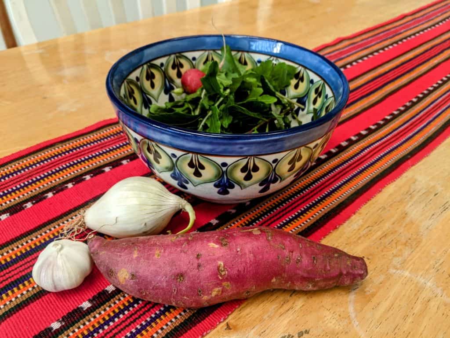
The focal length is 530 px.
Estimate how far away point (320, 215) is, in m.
0.555
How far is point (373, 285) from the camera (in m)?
0.486
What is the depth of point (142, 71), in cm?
59.5
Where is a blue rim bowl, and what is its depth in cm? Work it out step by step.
Pixel: (228, 139)
Edges: (108, 93), (345, 101)
Span in the image = √((345 - 108)² + (101 - 93)²) = 237 px
Actual span ≈ 21.8 cm
Depth = focal length × actual span / span in the image = 530 × 21.8 / 237 = 48.8 cm
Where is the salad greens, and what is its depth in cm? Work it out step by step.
Pixel: (233, 99)
Edges: (150, 113), (288, 83)
Span in the image = √((288 - 150)² + (113 - 83)²) = 141 px
Actual span ≈ 14.9 cm
Depth = focal length × actual span / span in the image = 530 × 14.9 / 141 = 56.0 cm
